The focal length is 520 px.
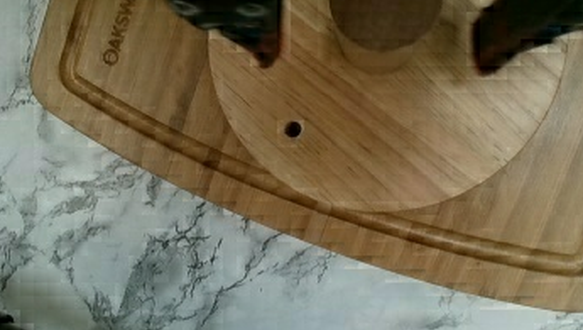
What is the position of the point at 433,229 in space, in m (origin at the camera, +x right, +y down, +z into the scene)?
(0.064, 0.029, 0.237)

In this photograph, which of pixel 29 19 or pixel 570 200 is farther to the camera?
pixel 29 19

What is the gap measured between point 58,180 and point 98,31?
8.6cm

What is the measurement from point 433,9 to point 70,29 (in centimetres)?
18.8

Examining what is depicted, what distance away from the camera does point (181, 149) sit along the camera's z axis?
250 millimetres

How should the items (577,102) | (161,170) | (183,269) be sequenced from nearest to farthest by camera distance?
(577,102) < (161,170) < (183,269)

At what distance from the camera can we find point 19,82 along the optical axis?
0.28m

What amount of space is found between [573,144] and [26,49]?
275mm

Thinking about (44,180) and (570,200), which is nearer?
(570,200)

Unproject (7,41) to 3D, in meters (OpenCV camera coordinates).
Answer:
(-0.155, -0.068, 0.282)

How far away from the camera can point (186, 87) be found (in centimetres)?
24.8

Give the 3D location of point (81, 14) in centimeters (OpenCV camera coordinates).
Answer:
(-10.3, -7.4, 25.4)

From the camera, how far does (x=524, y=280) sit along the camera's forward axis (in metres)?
0.23

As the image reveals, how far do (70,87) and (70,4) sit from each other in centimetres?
4.1

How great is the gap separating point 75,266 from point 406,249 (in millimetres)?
177

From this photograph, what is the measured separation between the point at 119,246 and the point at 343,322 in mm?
124

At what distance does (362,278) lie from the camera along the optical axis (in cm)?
26.0

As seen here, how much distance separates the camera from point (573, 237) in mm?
227

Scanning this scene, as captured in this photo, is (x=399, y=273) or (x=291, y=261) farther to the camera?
(x=291, y=261)

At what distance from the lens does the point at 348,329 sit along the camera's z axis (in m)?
0.26

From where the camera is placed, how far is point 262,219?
0.25m

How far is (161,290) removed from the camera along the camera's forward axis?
10.86 inches

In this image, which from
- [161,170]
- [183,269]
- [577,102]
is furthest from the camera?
[183,269]
